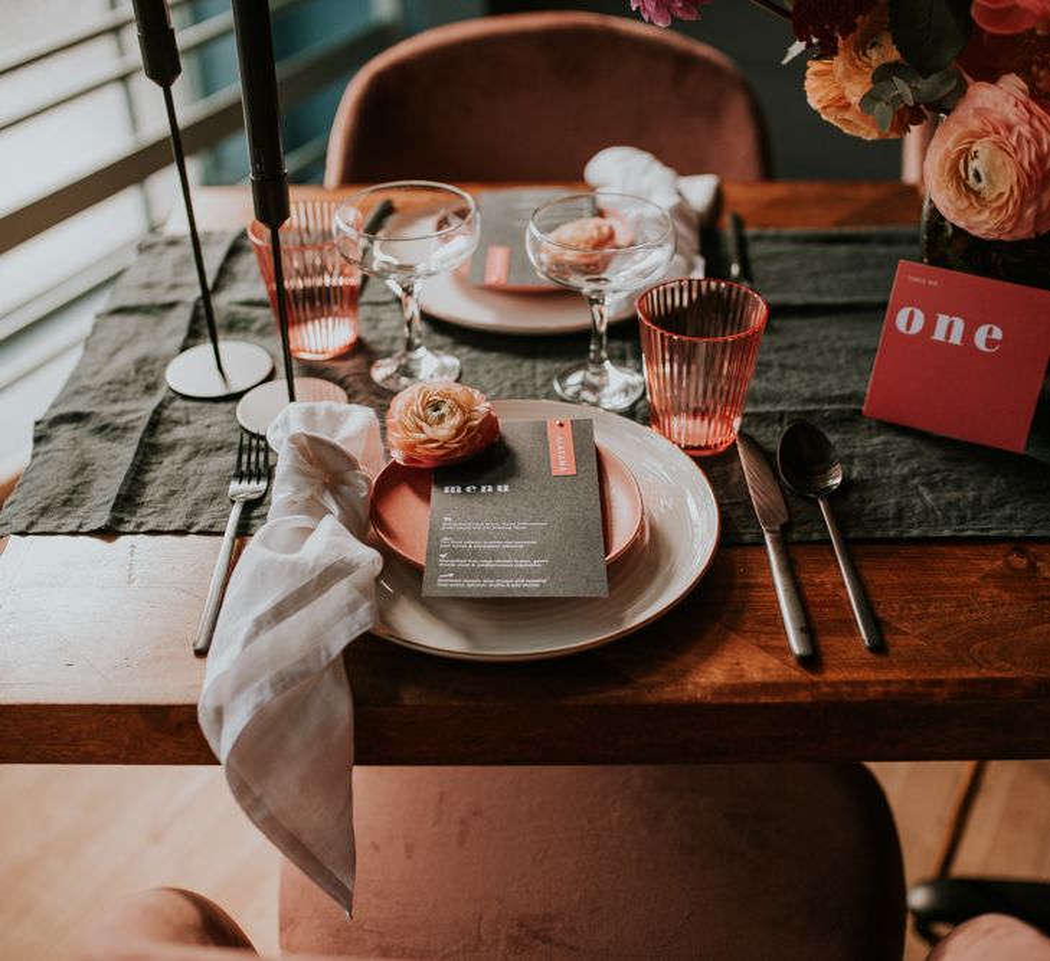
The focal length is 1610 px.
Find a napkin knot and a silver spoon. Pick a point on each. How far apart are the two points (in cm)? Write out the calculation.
Napkin knot: at (301, 641), depth ≈ 98.5 cm
Silver spoon: at (820, 481), depth ≈ 118.0 cm
Gap across the image ≈ 36.7 cm
Depth gap = 118.0 - 98.5 = 19.5 cm
Distance = sqrt(gap across the image^2 + depth gap^2) = sqrt(36.7^2 + 19.5^2) = 41.6 cm
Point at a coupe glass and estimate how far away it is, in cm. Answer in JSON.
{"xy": [601, 277], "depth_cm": 125.3}
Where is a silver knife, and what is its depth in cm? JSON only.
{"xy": [774, 541], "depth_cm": 111.6}
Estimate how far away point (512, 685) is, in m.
1.025
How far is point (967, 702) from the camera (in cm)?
103.0
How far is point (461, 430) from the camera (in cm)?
111.6
